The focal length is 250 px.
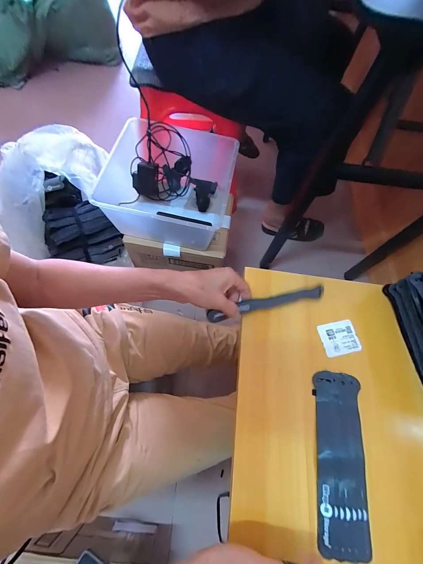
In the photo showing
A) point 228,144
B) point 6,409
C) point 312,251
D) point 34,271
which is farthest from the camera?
point 312,251

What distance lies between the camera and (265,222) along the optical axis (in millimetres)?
1063

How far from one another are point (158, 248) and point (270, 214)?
0.532 metres

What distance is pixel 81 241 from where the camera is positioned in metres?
0.680

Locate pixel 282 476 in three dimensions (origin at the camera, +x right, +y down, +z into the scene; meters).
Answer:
(0.092, 0.250, 0.317)

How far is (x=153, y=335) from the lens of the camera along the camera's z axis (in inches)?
19.69

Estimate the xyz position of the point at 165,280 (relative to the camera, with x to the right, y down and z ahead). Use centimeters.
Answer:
(-5.8, -0.3, 31.2)

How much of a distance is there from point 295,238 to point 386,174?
1.759 feet

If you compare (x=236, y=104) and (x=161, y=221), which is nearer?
(x=161, y=221)

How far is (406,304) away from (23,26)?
6.684 ft

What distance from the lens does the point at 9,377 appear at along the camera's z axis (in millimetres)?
221

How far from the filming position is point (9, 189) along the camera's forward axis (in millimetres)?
660

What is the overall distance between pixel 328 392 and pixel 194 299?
23.2cm

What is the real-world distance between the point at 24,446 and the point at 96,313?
0.789ft

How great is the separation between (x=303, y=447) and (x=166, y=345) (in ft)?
0.965

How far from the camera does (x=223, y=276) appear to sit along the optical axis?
1.103ft

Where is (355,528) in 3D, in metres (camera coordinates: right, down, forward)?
(0.170, 0.290, 0.291)

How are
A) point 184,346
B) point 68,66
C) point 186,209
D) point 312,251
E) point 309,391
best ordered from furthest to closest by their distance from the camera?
point 68,66 → point 312,251 → point 186,209 → point 184,346 → point 309,391

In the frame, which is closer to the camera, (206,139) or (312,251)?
(206,139)

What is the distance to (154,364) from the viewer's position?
1.614 ft

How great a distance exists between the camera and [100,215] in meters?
0.748

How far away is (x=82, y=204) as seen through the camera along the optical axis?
76.5cm
